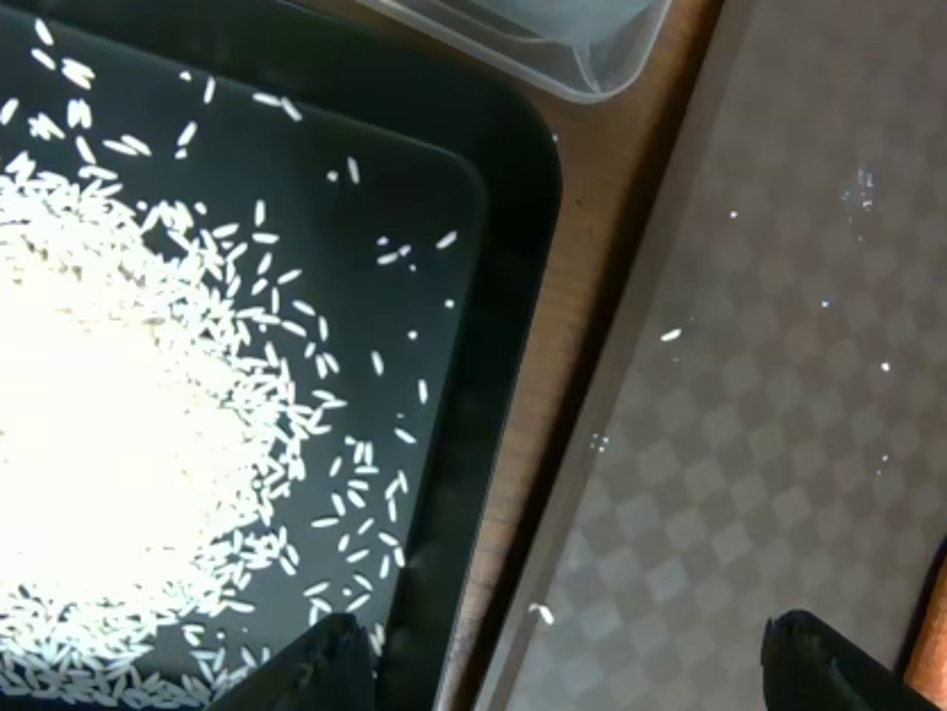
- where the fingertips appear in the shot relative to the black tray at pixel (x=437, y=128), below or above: below
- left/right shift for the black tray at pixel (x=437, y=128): 3.3 cm left
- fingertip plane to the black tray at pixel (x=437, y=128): 13.6 cm
